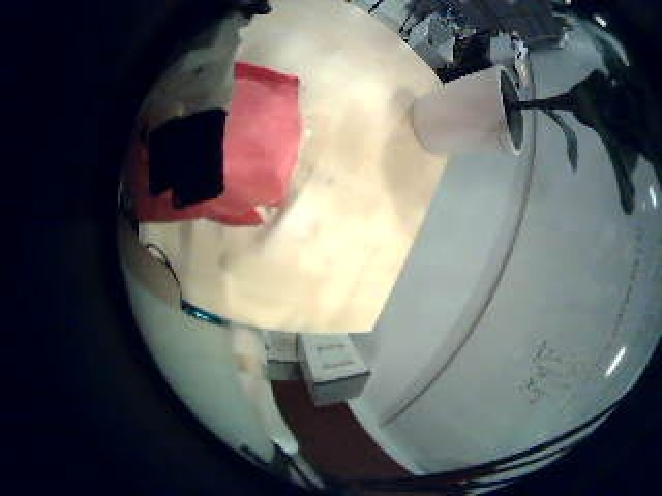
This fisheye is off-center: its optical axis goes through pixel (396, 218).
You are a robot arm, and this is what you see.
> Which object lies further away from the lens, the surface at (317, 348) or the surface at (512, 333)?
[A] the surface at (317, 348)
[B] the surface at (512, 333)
A
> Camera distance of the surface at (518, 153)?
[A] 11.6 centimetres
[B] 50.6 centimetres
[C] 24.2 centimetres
C
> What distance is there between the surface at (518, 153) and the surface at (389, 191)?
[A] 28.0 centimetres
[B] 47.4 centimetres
A
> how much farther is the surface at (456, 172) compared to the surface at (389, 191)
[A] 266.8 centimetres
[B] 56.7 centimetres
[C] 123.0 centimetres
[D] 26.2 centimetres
B
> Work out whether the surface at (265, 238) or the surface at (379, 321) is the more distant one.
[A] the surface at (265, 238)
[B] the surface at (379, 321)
B
